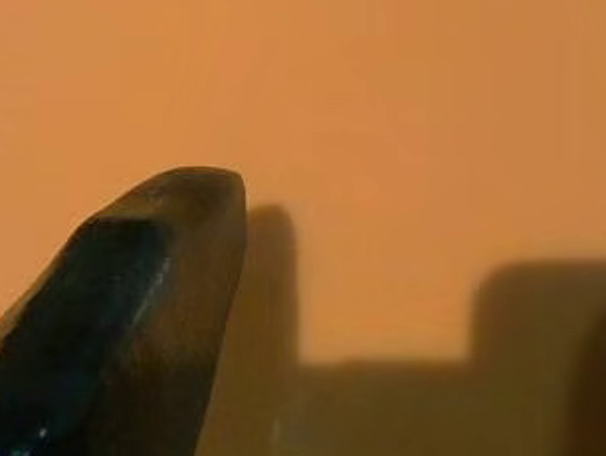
I want to know how far the point at (14, 383) is from the camera.
[A] 66 mm [B] 122 mm
[A] 66 mm
farther from camera: the point at (458, 340) than the point at (159, 367)?
[A] Yes [B] No
[A] Yes
Find the depth of the point at (553, 441).
[A] 60 mm [B] 39 mm [C] 25 mm [D] 93 mm
[D] 93 mm
Of the point at (111, 246) and the point at (397, 429), which has the smaller depth?
[A] the point at (397, 429) [B] the point at (111, 246)
[B] the point at (111, 246)
Compute the depth of the point at (68, 252) in camera coordinates.
[A] 137 mm [B] 26 mm [C] 78 mm [D] 45 mm
[C] 78 mm
